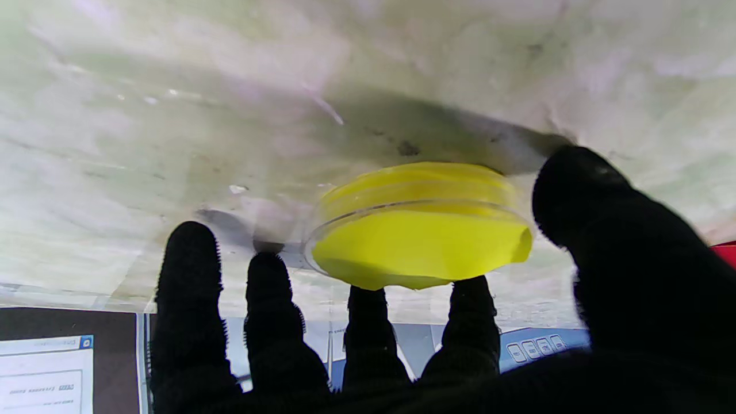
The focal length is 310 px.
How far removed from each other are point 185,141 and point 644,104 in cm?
11.8

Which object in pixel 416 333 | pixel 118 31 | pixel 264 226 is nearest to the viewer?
pixel 118 31

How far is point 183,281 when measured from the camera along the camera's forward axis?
100 mm

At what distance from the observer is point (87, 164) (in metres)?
0.091

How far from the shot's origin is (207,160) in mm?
91

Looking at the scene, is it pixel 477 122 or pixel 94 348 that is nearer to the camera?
pixel 477 122

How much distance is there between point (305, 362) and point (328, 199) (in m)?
0.052

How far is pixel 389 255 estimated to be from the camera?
11.0cm

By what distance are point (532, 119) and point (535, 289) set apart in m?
0.215

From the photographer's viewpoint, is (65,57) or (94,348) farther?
(94,348)

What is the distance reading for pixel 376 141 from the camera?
8.6cm

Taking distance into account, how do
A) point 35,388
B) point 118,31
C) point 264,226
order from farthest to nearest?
point 35,388, point 264,226, point 118,31

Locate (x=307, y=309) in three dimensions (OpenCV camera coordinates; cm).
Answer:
(-5.5, 9.6, 29.7)

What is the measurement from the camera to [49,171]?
3.68 inches

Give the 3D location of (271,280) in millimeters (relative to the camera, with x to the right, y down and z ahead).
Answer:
(-42, 32, 139)

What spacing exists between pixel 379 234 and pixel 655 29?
7.9cm

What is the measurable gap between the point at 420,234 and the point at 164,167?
8.0 cm

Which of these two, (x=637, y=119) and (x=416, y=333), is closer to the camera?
(x=637, y=119)

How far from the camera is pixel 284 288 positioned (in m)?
0.135

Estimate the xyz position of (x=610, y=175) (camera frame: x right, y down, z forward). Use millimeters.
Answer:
(54, -7, 69)

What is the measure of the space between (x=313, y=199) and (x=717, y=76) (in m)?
0.111

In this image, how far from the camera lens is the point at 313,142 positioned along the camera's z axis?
86mm

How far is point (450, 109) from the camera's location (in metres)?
0.077
